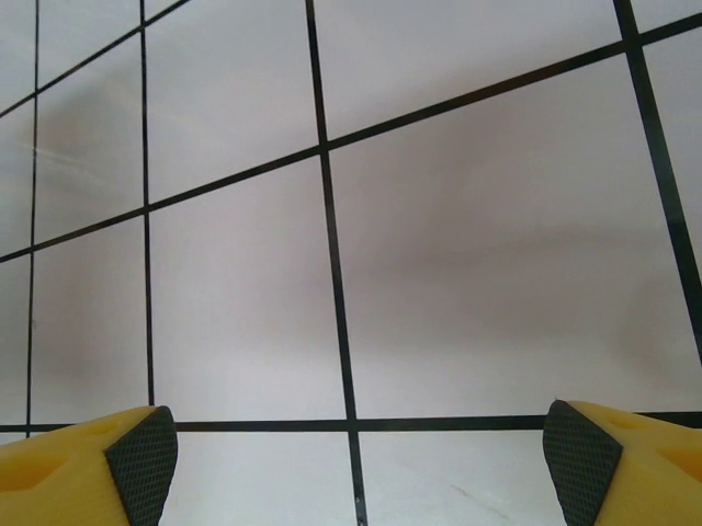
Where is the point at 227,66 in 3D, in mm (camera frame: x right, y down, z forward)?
(-55, -90, 191)

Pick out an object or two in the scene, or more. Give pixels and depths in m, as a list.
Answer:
- tiled counter (494, 274): 0.130 m

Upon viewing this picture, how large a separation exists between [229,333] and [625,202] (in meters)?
0.14

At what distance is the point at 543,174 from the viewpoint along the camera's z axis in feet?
0.41

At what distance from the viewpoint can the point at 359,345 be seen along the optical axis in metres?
0.15

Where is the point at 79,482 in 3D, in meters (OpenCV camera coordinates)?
(-0.040, 0.032, 0.064)

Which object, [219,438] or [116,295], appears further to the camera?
[116,295]

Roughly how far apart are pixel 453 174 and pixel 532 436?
0.267 ft

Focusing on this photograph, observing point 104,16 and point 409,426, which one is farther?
point 104,16

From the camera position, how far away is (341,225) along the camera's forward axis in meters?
0.16

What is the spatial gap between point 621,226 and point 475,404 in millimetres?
64

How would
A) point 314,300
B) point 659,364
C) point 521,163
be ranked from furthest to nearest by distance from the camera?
point 314,300, point 521,163, point 659,364

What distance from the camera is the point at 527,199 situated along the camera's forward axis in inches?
5.03

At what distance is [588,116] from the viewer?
0.12m

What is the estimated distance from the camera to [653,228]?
112mm

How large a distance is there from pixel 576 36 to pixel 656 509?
0.405 ft

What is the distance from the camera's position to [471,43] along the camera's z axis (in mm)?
141

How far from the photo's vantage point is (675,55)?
114mm
